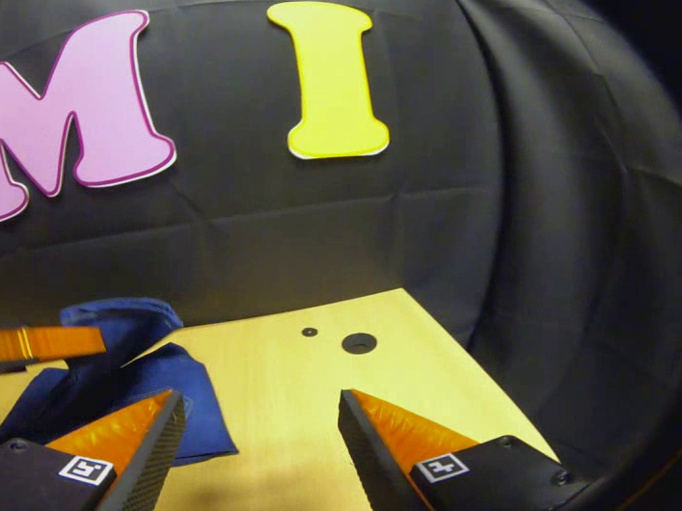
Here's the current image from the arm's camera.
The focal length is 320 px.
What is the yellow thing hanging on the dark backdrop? It is a cut-out of the capital letter I.
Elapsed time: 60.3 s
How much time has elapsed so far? The elapsed time is 60.3 s.
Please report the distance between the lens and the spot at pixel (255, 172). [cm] 41.1 cm
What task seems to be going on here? A robot seems to be handling or folding a piece of blue cloth on a table.
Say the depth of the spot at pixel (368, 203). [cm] 49.6 cm
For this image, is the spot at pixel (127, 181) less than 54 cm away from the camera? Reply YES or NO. YES
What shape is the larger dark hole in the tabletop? Round
